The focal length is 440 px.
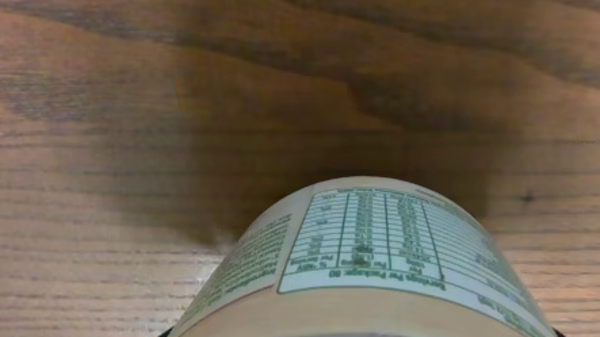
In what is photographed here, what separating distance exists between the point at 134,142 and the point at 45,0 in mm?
35

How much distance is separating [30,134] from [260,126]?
54mm

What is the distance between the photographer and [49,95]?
0.109m

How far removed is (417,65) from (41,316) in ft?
0.389

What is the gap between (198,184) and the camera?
11.4 centimetres

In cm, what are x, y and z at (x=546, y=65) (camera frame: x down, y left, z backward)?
(-2.6, -6.1, -10.4)

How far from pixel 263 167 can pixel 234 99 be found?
18mm

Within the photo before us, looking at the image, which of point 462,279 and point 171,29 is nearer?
point 462,279

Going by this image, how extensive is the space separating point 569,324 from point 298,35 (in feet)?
0.370

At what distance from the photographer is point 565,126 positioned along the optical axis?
0.350 ft

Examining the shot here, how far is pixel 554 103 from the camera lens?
0.106 m

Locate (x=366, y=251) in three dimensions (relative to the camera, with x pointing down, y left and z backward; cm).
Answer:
(1.3, -1.0, -6.7)

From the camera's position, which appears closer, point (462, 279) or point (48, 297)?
point (462, 279)

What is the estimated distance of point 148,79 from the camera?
10.8 centimetres

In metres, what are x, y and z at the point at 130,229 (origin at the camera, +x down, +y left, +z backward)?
(0.016, 0.043, -0.117)

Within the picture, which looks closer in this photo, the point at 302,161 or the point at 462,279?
the point at 462,279

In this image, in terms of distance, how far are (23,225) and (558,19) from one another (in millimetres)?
142

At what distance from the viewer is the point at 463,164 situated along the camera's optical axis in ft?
0.362

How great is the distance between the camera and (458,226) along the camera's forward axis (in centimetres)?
8.1

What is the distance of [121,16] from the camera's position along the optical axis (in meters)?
0.104

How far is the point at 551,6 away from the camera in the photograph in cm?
10.0
